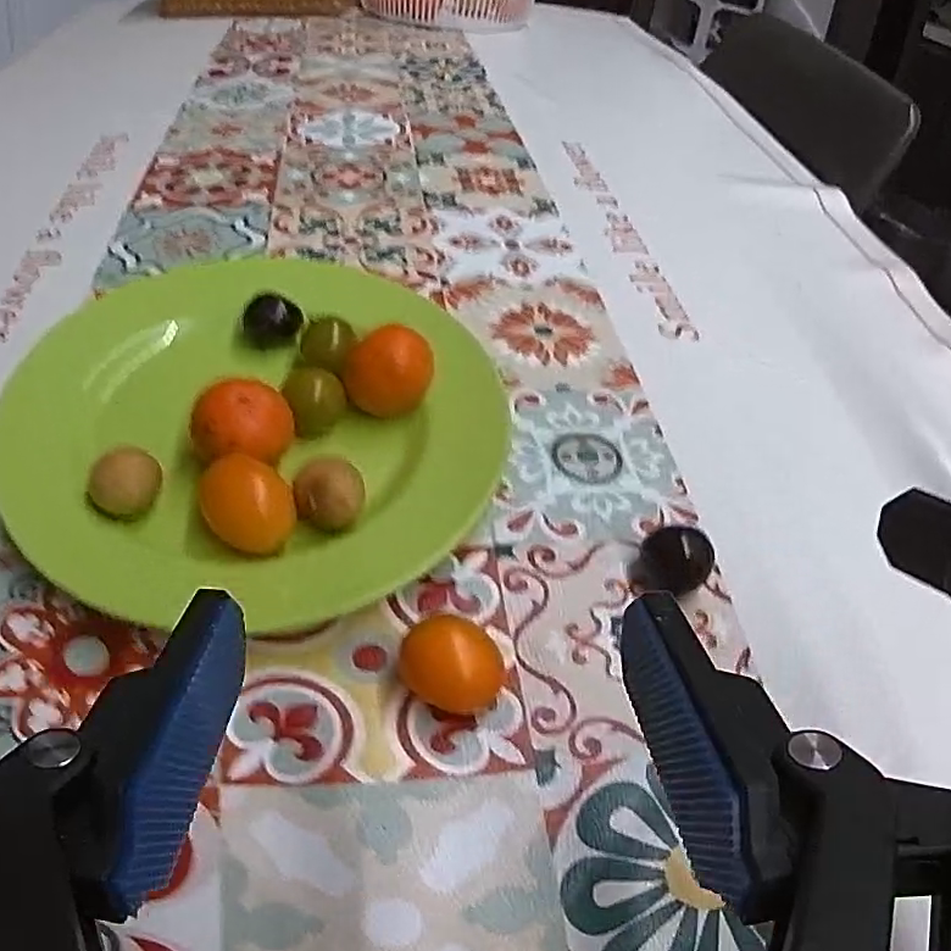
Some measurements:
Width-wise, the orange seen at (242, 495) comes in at 39 millimetres.
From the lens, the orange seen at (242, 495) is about 254 millimetres away.
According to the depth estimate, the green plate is 326 millimetres from the camera.
